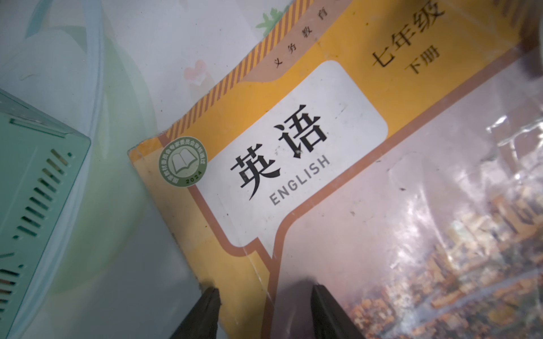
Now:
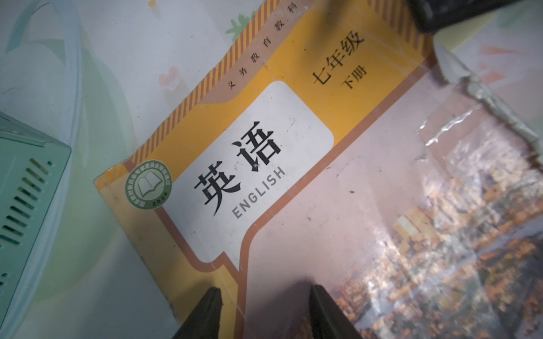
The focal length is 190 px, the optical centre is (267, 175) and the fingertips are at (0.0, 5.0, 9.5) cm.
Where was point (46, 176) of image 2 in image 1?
[66, 167]
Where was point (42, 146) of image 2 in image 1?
[63, 137]
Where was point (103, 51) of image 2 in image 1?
[126, 40]
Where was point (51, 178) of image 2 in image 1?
[70, 170]
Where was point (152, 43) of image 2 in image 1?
[179, 34]
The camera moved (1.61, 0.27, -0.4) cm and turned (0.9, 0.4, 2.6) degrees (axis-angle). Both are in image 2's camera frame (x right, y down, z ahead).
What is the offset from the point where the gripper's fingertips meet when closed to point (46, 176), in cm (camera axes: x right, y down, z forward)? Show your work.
In image 1: (66, 167)
Lens distortion: small
With the camera's turn undone = (66, 167) rotated by (-0.9, -0.4, -2.6) degrees = (63, 179)
Shift in x = 63 - 46 = 17 px
Pixels from centre = 63 - 267 = -204 px
Depth = (focal length * move right - pixels from centre * move ahead) / shift = (190 * 1.61 - (-204) * (-0.4)) / 17 = (305.9 - 81.6) / 17 = 224.3 / 17 = 13.2 cm
Right of the camera = (x - centre x) * depth / focal length = (46 - 267) * 13.2 / 190 = -15.4 cm
Down from the camera = (y - centre y) * depth / focal length = (176 - 175) * 13.2 / 190 = 0.1 cm
Offset = (right, down, depth) - fingertips = (-15.4, 0.1, 13.2) - (0.0, 5.0, 9.5) = (-15.4, -4.9, 3.7) cm
If I closed now, would that point be between the fingertips? no
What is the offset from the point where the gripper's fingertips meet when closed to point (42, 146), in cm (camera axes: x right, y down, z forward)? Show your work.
In image 1: (63, 137)
Lens distortion: small
With the camera's turn undone = (63, 137) rotated by (-0.9, -0.4, -2.6) degrees = (59, 149)
Shift in x = 59 - 42 = 17 px
Pixels from centre = 59 - 267 = -208 px
Depth = (focal length * move right - pixels from centre * move ahead) / shift = (190 * 1.61 - (-208) * (-0.4)) / 17 = (305.9 - 83.2) / 17 = 222.7 / 17 = 13.1 cm
Right of the camera = (x - centre x) * depth / focal length = (42 - 267) * 13.1 / 190 = -15.5 cm
Down from the camera = (y - centre y) * depth / focal length = (146 - 175) * 13.1 / 190 = -2.0 cm
Offset = (right, down, depth) - fingertips = (-15.5, -2.0, 13.1) - (0.0, 5.0, 9.5) = (-15.5, -7.0, 3.6) cm
If I closed now, would that point be between the fingertips? no
